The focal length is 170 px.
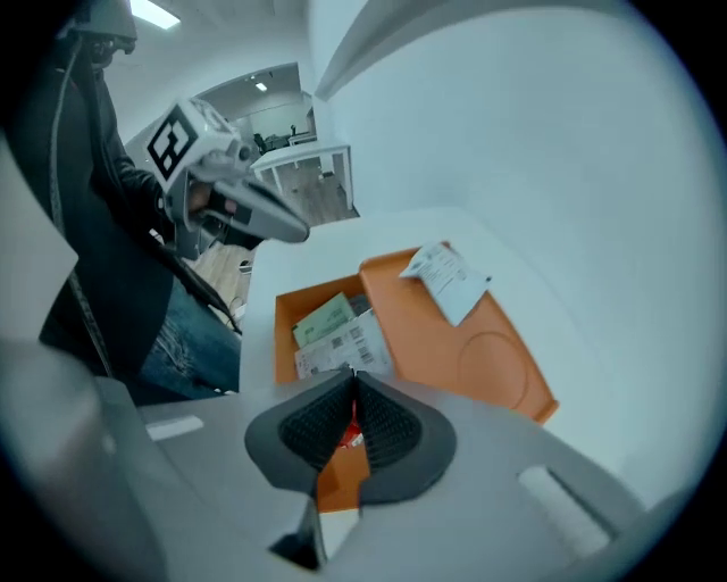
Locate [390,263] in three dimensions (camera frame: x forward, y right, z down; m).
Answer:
(0.213, 0.037, -0.031)

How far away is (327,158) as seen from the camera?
275.8 centimetres

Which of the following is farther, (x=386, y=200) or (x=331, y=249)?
(x=386, y=200)

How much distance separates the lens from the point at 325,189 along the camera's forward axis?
2541 mm

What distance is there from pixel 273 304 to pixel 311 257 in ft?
0.404

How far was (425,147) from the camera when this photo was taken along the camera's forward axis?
52.8 cm

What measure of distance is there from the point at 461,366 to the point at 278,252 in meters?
0.384

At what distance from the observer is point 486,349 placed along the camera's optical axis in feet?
0.464

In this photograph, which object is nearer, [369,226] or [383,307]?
[383,307]

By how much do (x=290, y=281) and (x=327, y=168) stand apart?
11.418ft

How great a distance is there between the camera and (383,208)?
1.127 metres

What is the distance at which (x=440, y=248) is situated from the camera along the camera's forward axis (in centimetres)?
20.5

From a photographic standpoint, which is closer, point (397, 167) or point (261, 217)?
point (261, 217)

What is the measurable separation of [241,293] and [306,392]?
163.7 cm

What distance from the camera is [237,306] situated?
1.266 metres

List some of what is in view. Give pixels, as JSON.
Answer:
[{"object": "small red packet", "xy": [350, 432]}]

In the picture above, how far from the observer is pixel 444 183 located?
1.681 feet

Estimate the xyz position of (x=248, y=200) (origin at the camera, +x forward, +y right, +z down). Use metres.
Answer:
(0.128, -0.101, -0.078)
